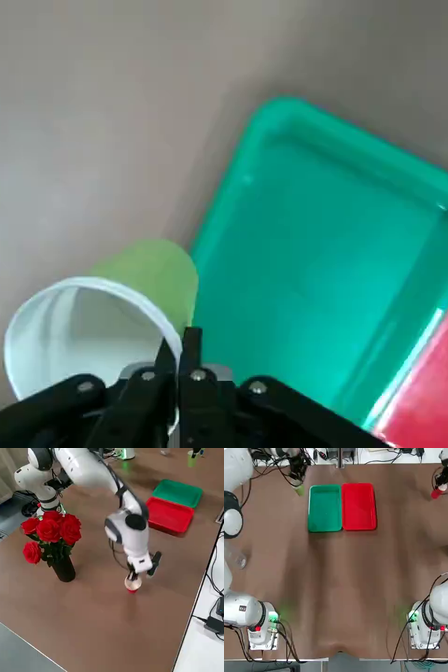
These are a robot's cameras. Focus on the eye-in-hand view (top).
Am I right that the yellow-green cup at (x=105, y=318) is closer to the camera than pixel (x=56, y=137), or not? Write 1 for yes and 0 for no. 1
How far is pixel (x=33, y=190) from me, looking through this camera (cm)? 35cm
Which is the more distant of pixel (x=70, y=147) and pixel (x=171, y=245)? pixel (x=70, y=147)
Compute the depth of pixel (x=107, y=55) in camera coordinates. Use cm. 33cm
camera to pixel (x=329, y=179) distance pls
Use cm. 37cm
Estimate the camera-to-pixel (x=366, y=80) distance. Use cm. 36cm
